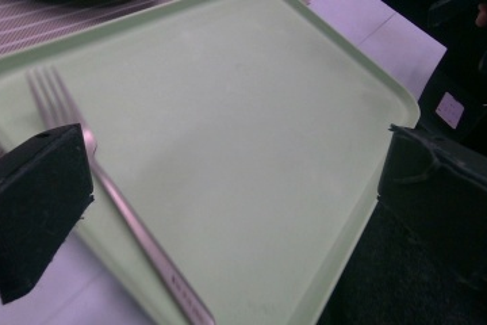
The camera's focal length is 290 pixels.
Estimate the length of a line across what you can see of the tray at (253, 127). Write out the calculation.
Actual size: about 27.1 cm
Opposite edges: (117, 18), (340, 275)
Size in the image = sqrt((340 - 117)^2 + (275 - 18)^2) = 340 px
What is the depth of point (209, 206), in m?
0.205
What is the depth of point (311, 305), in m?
0.188
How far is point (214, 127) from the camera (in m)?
0.243
